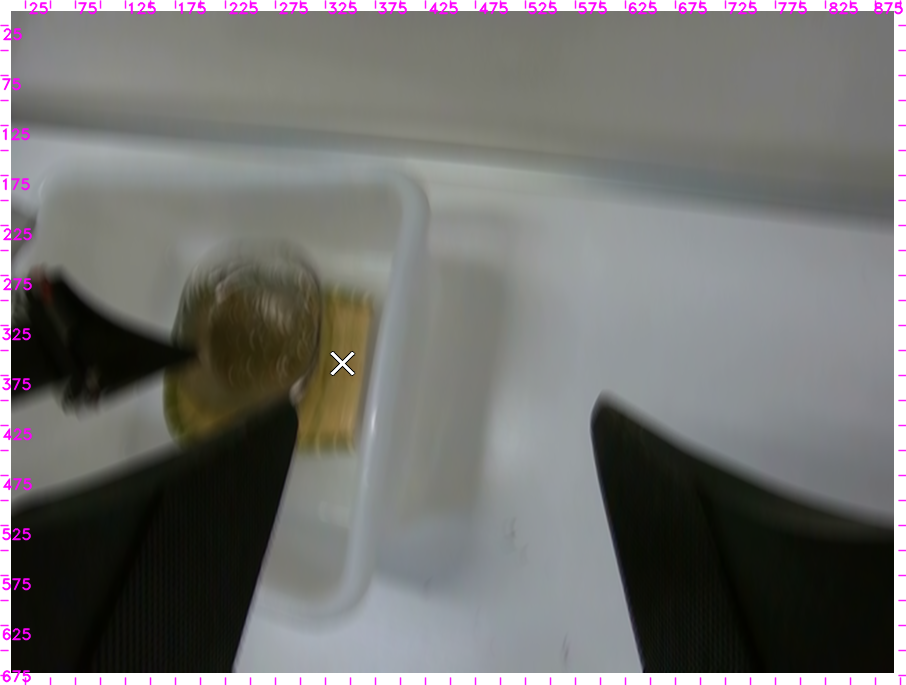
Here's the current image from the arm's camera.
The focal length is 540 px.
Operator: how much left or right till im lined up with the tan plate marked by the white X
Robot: Left by 102 mm.
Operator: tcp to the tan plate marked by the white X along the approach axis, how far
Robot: 207 mm.
